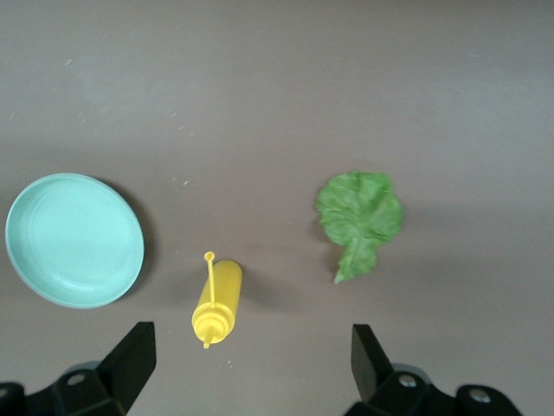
(1) In terms of the image's left and right, which way does the mint green plate at <75, 242> go to reach the yellow squeeze bottle at <214, 315>?
Solution: right
(2) Moving the green lettuce leaf at <358, 207> toward the yellow squeeze bottle at <214, 315>: is that a move to the left or to the right in this view?
Solution: left
(3) To be placed on the yellow squeeze bottle at <214, 315>, does the mint green plate at <75, 242> have to go down or up in the frame?
Solution: down
(4) To be placed on the yellow squeeze bottle at <214, 315>, does the green lettuce leaf at <358, 207> have to go down or up in the frame?
Solution: down
